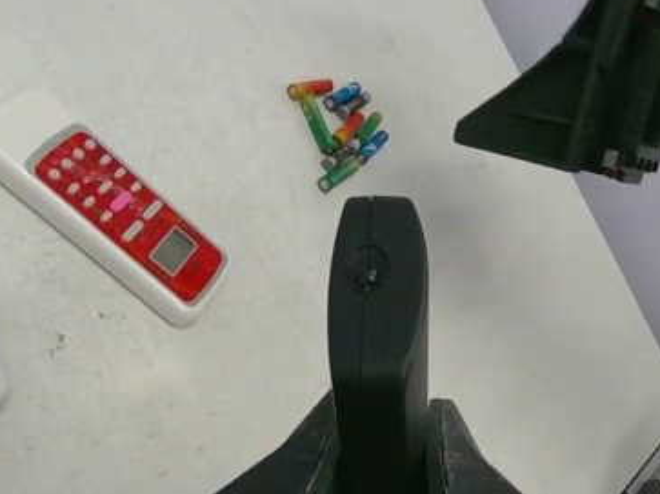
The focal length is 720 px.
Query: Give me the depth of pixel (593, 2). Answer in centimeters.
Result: 34.6 cm
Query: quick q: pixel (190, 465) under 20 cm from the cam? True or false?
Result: false
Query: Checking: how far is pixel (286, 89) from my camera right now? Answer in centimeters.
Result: 52.9 cm
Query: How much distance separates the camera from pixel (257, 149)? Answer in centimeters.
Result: 48.1 cm
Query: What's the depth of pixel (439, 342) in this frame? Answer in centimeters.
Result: 51.1 cm
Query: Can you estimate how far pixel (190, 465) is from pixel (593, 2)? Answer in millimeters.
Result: 297 mm
